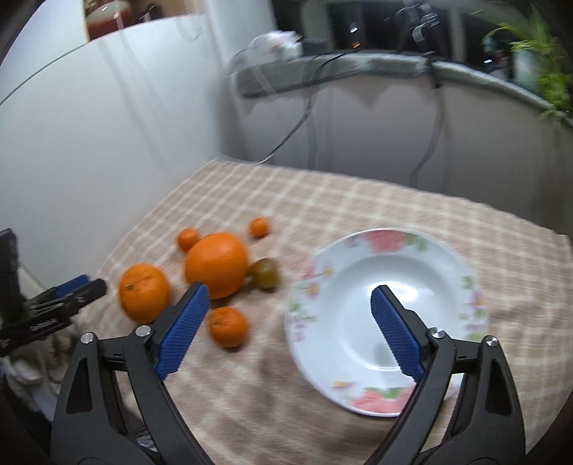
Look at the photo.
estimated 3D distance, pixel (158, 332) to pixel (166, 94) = 0.484 meters
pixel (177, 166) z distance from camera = 0.444 meters
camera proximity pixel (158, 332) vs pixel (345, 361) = pixel (158, 332)
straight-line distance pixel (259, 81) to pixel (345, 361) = 0.542 meters
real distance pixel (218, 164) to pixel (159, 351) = 0.471 meters
